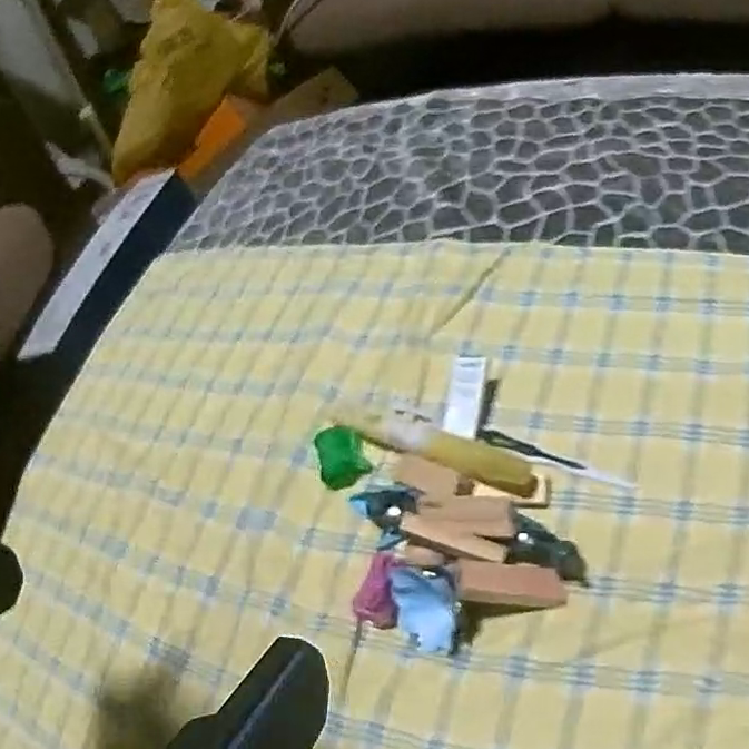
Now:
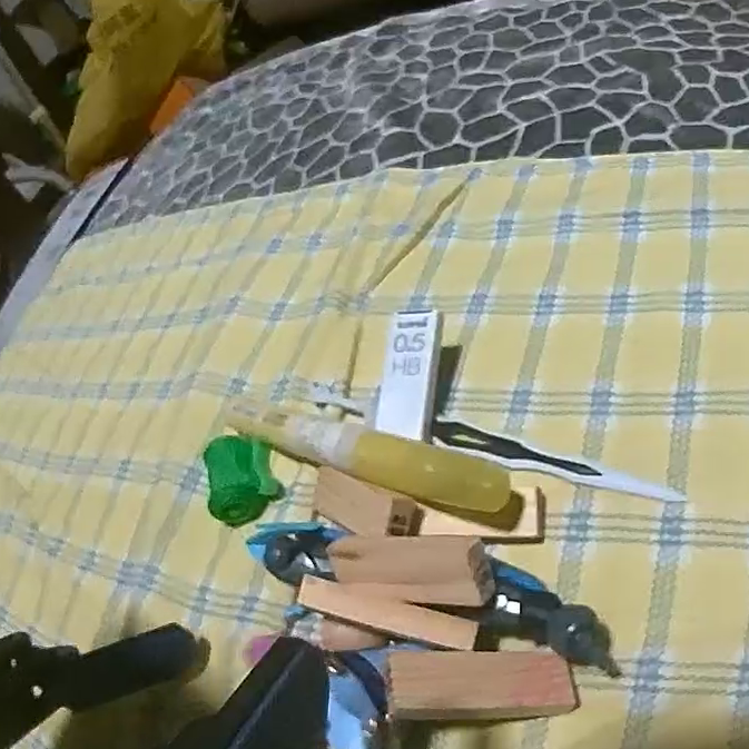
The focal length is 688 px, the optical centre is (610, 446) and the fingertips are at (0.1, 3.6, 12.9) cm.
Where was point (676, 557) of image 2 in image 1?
[628, 520]
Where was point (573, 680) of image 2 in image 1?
[563, 587]
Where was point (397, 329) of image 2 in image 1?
[459, 367]
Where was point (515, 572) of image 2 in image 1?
[531, 522]
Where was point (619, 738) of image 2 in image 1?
[586, 621]
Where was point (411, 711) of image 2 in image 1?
[473, 596]
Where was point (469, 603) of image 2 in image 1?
[506, 535]
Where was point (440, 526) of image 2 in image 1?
[485, 492]
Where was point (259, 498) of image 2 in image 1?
[356, 471]
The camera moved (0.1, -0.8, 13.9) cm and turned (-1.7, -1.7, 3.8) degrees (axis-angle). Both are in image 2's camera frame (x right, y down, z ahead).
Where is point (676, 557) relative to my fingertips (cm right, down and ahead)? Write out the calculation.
Match in image 1: (628, 520)
Lens distortion: small
Without the rotation = (628, 520) rotated by (1.7, 1.7, -3.8) degrees = (653, 497)
Shift in y = 497 - 557 = -60 px
Pixels from centre = 497 - 446 = 51 px
Depth = (focal length × move down - pixels from centre × move ahead) / shift = (688 × (-0.8) - 51 × 13.9) / (-60) = (-550.4 - 708.9) / (-60) = -1259.3 / (-60) = 21.0 cm
Right of the camera = (x - centre x) × depth / focal length = (676 - 610) × 21.0 / 688 = 2.0 cm
Down from the camera = (y - centre y) × depth / focal length = (557 - 446) × 21.0 / 688 = 3.4 cm
Offset = (right, down, depth) - fingertips = (2.0, 3.4, 21.0) - (0.1, 3.6, 12.9) = (1.9, -0.2, 8.1) cm
If I closed now, would that point be between the fingertips? no
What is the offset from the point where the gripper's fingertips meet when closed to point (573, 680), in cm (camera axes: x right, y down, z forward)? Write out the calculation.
Match in image 1: (563, 587)
Lens distortion: too large to triangulate
Estimated depth ≈ 18.9 cm
Right of the camera ≈ -1.0 cm
Down from the camera ≈ 6.7 cm
Offset = (right, down, depth) - fingertips = (-1.0, 6.7, 18.9) - (0.1, 3.6, 12.9) = (-1.1, 3.1, 6.0) cm
If I closed now, would that point be between the fingertips? no
